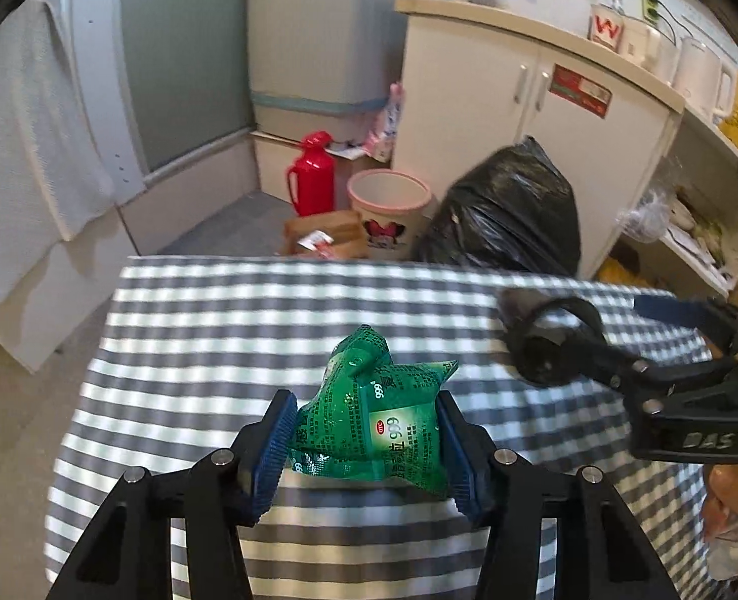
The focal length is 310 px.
the checked tablecloth at (222, 326) depth:
177 mm
the spot at pixel (403, 446) / the checked tablecloth at (222, 326) distance:
136 mm
the spot at pixel (506, 251) z distance from camera:
669 mm
the spot at pixel (580, 135) z-depth:
539 mm
depth reading for the spot at pixel (193, 442):
131 mm
the spot at pixel (148, 309) to the spot at pixel (193, 442) dist:
101 mm
Euclidean distance the spot at pixel (506, 251) to the spot at pixel (214, 158):
1030 mm
